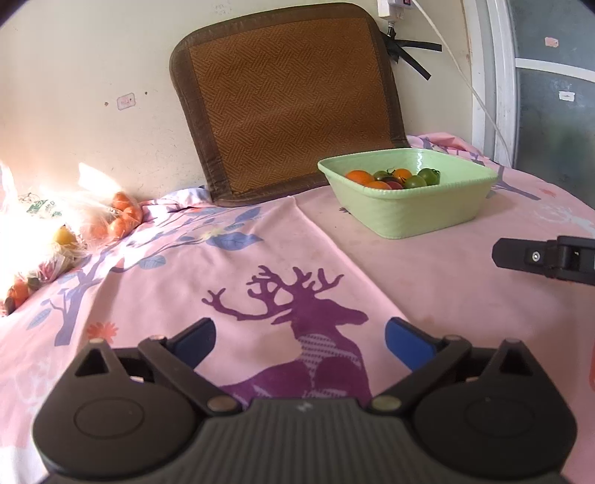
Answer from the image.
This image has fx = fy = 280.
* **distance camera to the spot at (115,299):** 9 inches
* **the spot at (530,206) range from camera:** 11 inches
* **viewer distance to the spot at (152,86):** 14 inches
